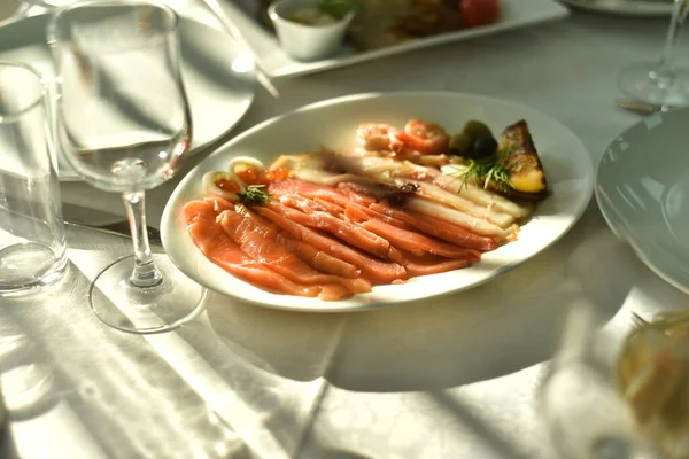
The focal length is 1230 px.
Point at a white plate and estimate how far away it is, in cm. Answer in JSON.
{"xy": [340, 134], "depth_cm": 91.6}
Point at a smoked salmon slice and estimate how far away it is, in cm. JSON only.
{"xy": [338, 249], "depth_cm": 77.6}
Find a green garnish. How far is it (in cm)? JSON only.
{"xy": [485, 172], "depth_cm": 84.6}
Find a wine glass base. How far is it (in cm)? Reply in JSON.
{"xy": [145, 300], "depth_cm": 76.7}
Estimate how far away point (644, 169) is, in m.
0.833
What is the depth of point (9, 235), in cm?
79.6
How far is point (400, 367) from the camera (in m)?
0.721
